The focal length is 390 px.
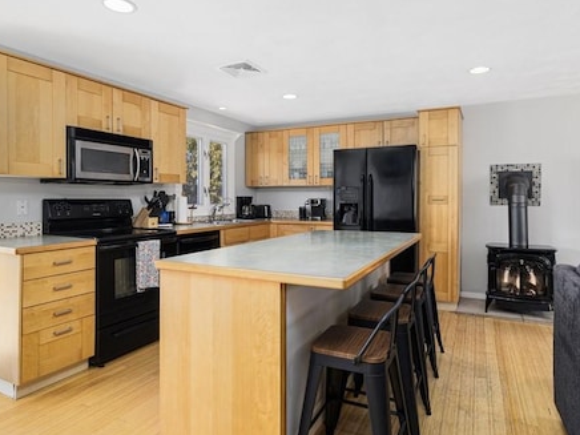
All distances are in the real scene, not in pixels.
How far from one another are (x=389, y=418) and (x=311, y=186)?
4.09 meters

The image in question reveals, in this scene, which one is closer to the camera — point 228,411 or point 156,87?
point 228,411

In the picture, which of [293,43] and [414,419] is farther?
[293,43]

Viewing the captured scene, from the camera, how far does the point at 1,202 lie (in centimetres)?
291

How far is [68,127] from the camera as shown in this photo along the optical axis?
299 centimetres

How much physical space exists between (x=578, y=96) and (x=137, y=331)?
4.88 meters

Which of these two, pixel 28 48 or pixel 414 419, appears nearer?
pixel 414 419

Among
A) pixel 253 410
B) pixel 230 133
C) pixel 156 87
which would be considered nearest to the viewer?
pixel 253 410

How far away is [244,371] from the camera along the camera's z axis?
5.31ft

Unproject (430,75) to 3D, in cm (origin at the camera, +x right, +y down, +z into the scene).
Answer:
(123, -124, 336)

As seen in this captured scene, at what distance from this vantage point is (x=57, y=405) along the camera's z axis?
2409 mm

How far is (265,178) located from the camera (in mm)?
5547

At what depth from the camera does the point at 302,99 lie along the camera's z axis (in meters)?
4.25

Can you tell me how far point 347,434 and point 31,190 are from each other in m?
2.84

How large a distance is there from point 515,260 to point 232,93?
3.40 meters

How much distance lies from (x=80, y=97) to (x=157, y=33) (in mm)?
925

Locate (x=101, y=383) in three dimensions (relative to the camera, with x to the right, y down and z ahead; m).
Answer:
(-1.25, 1.11, 2.67)

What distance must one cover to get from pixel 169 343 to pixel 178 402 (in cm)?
26

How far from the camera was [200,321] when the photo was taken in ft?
5.62

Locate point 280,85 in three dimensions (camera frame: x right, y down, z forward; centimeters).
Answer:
(-9, -127, 377)

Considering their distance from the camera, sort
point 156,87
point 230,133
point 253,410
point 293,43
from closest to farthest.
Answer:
point 253,410 → point 293,43 → point 156,87 → point 230,133

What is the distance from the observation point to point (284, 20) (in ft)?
7.85

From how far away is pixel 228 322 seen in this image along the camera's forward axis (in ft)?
5.38
